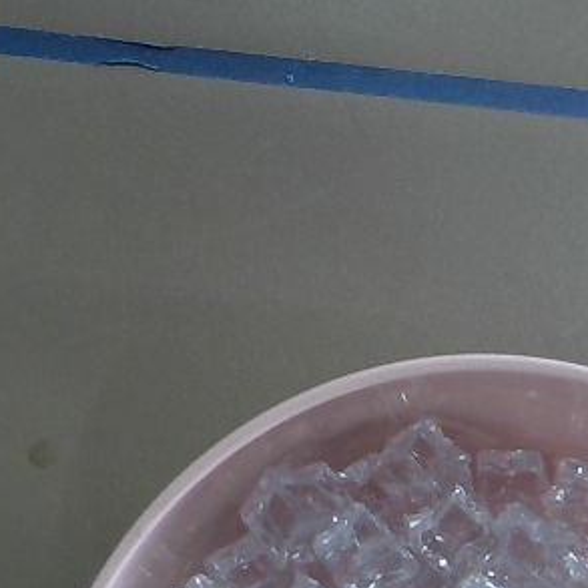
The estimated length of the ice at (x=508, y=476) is 2 centimeters.
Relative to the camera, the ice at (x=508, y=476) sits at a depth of 27 centimeters.
